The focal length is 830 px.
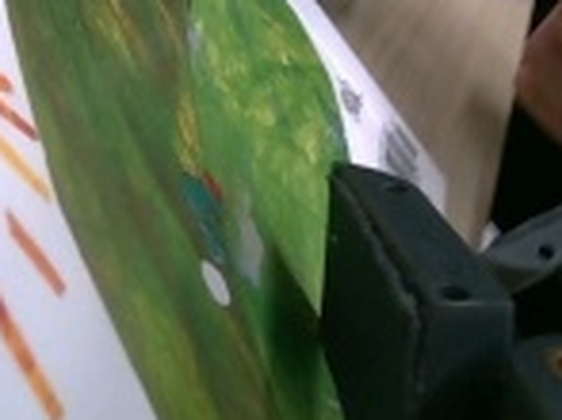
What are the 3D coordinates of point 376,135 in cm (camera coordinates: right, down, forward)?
(2.0, -1.6, 18.5)

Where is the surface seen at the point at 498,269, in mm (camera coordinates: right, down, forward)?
(41, 11, 167)

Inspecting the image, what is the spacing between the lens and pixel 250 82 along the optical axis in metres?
0.142

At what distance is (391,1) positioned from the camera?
0.263 metres

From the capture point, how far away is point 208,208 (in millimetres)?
105

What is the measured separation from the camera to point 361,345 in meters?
0.090

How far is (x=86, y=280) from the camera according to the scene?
3.19 inches

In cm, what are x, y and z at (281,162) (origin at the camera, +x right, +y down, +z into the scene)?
(-0.1, -0.8, 13.7)

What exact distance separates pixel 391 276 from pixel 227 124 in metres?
0.049

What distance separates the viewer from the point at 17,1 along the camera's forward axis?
8.6cm

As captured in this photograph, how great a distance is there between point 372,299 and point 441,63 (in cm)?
20.3

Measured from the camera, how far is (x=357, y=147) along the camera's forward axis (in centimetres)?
17.5

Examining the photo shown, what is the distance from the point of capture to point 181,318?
3.58 inches

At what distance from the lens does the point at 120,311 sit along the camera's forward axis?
84 millimetres

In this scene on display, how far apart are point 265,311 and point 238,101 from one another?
0.040 m
